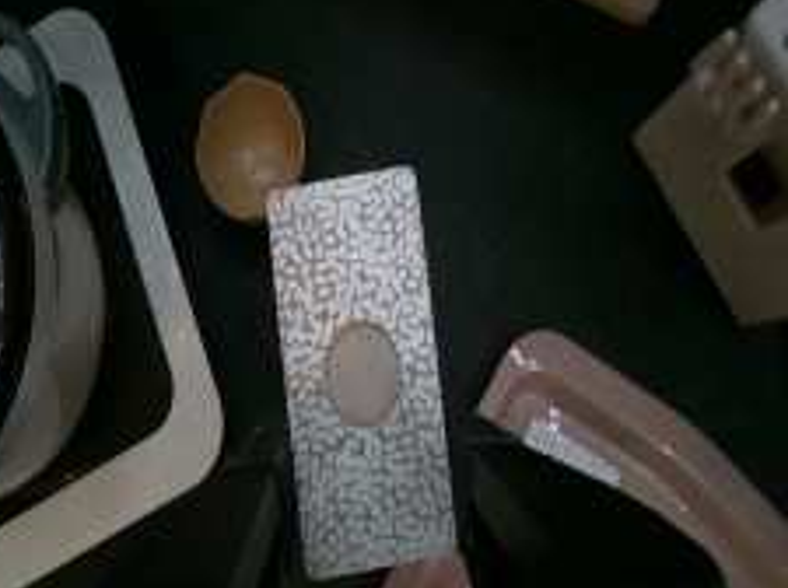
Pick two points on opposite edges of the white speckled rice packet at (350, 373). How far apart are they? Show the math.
Real span ≈ 3.3 cm
Edges: (283, 381), (437, 364)
Span in the image = sqrt((437 - 283)^2 + (381 - 364)^2) = 155 px
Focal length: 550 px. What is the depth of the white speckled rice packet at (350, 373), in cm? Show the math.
Distance = focal length * real span / span in the image = 550 * 3.3 / 155 = 11.7 cm
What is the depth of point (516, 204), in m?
0.235
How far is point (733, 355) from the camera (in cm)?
22.6
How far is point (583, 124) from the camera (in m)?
0.237
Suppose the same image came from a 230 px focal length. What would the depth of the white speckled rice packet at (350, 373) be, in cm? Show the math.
Distance = focal length * real span / span in the image = 230 * 3.3 / 155 = 4.9 cm
